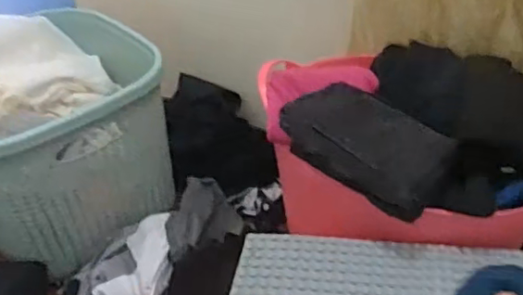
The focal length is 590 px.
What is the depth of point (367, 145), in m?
0.756
